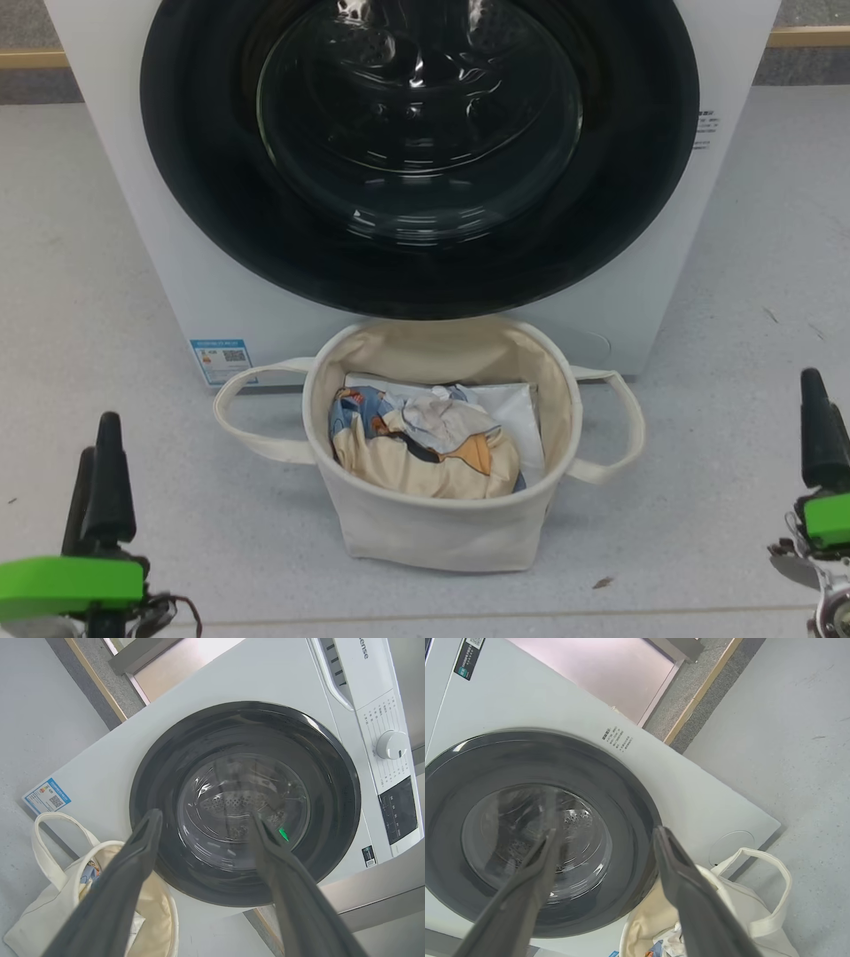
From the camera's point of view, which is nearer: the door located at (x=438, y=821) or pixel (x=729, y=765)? the door located at (x=438, y=821)
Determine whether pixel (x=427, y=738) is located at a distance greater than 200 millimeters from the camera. yep
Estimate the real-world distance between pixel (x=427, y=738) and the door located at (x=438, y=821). 136 millimeters
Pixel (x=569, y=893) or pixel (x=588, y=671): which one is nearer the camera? pixel (x=569, y=893)
